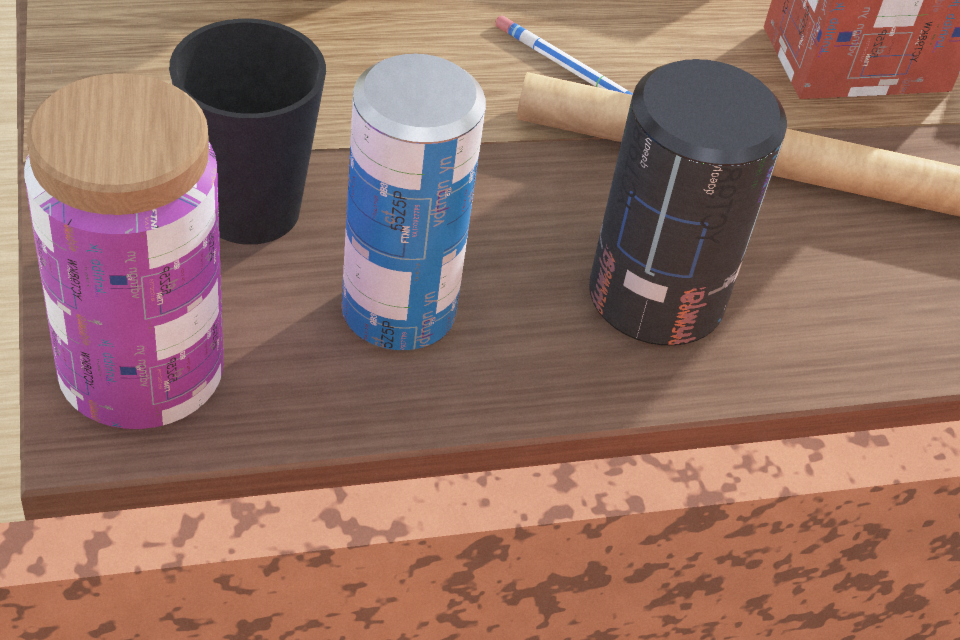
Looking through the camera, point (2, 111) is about 80.8 inches away.
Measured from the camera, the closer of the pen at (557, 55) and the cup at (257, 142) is the cup.
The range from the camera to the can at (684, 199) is 24.8 inches.
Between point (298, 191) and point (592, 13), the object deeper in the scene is point (592, 13).
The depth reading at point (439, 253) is 25.0 inches.
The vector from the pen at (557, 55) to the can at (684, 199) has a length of 8.7 inches.
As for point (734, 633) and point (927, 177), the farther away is point (927, 177).
